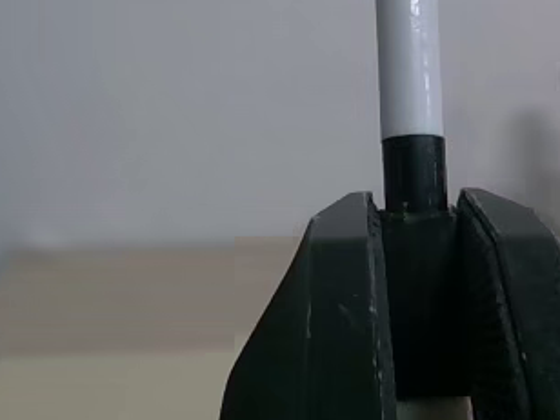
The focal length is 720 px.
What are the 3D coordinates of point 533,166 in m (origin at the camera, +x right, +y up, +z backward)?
(0.224, 0.038, -0.615)

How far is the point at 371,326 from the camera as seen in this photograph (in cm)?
6.8

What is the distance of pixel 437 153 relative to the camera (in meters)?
0.095

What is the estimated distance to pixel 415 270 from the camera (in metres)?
0.091

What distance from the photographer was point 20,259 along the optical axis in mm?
600

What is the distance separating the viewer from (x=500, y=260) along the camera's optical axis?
0.075 metres

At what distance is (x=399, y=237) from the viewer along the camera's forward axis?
9.2 cm

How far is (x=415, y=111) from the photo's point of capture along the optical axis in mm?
95

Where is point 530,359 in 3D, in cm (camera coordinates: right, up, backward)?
(2.2, -1.3, -6.3)

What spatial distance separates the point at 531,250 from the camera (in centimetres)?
7.6

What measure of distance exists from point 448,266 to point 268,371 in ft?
0.110

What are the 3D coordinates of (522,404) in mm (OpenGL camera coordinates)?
(21, -17, -60)

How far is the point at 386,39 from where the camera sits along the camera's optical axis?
0.097m
